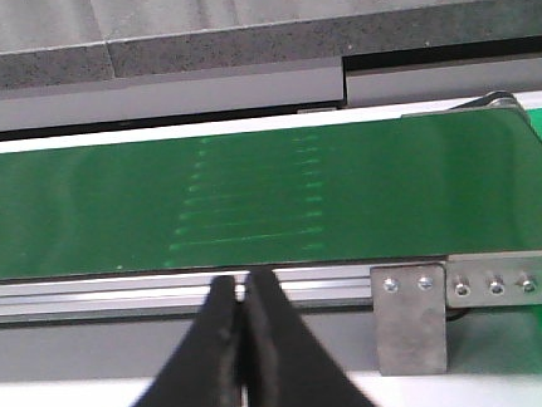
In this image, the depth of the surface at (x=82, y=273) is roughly 12.6 in.
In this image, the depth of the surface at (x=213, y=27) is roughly 22.7 in.
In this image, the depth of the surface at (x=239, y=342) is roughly 3.5 in.
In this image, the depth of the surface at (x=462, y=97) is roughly 23.9 in.
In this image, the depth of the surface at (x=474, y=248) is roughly 11.8 in.
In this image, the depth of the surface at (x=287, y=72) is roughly 23.5 in.
